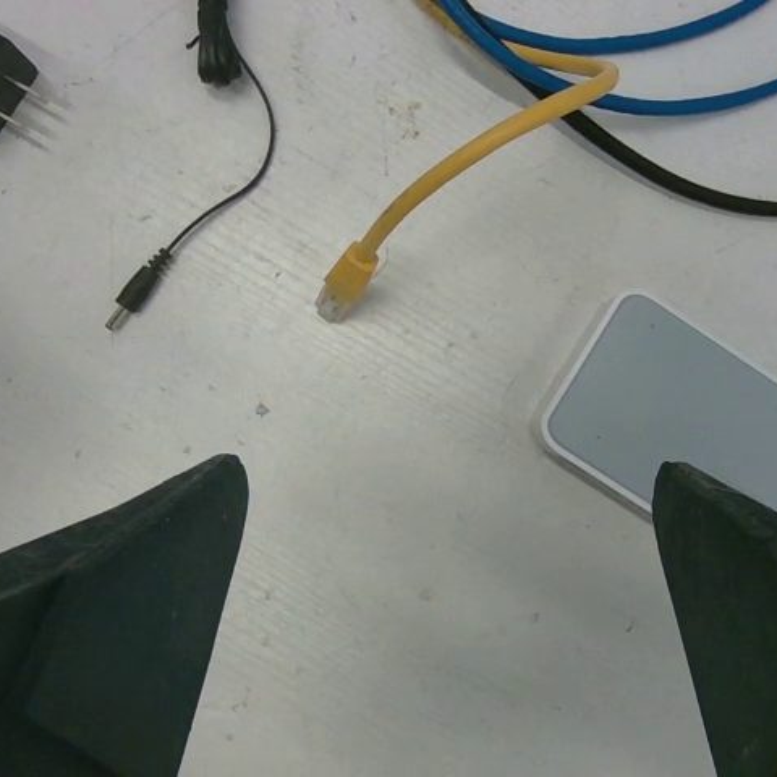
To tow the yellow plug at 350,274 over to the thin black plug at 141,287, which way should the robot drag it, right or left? Left.
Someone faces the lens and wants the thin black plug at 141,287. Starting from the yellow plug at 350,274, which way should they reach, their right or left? Right.
